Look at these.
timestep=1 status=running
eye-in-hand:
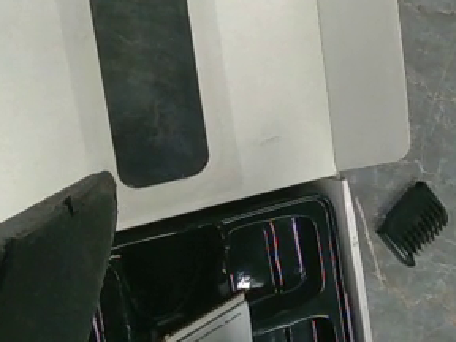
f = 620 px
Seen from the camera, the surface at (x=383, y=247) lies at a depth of 43.1 centimeters.
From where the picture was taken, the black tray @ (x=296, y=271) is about 35.1 centimeters away.
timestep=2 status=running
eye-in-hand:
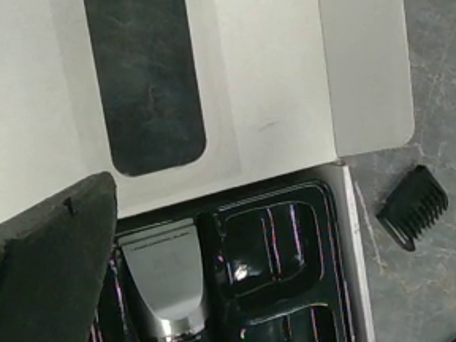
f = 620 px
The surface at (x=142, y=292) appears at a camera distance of 31.5 centimeters.
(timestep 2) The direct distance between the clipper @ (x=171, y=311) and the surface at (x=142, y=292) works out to 1.8 centimeters.
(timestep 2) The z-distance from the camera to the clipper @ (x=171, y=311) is 31.9 centimeters.
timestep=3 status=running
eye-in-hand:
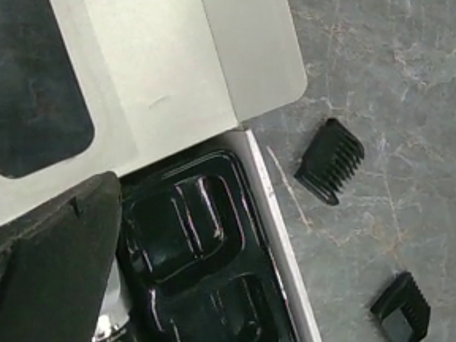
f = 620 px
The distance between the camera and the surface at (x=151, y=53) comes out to 29.5 centimeters.
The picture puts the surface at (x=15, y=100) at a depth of 26.8 centimeters.
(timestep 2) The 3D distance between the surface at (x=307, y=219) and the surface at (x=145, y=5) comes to 14.1 centimeters.
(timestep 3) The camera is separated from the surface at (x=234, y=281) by 34.4 centimeters.
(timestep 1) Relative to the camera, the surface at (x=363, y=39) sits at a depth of 29.7 centimeters.
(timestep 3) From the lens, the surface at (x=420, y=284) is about 48.8 centimeters away.
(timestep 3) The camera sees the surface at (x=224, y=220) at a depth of 33.4 centimeters.
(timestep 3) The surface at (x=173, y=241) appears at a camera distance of 32.4 centimeters.
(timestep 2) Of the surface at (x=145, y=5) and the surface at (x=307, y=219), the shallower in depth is the surface at (x=145, y=5).
